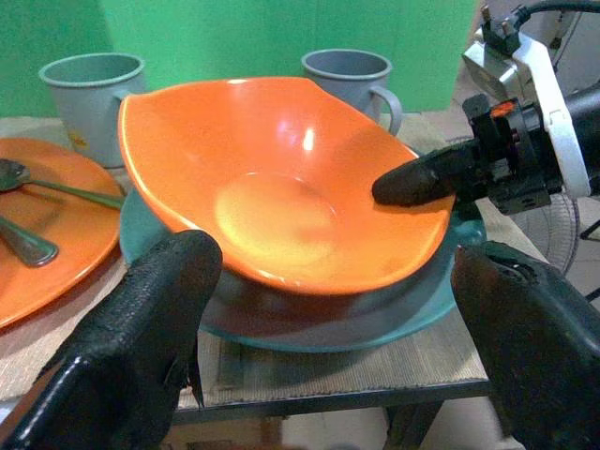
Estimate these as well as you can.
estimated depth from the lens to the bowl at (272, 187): 28 cm.
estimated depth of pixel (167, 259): 8 cm.
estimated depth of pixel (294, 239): 25 cm.
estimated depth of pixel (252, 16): 38 cm.
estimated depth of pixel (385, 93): 32 cm.
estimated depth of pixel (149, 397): 6 cm.
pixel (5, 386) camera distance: 18 cm.
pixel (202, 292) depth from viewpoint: 9 cm.
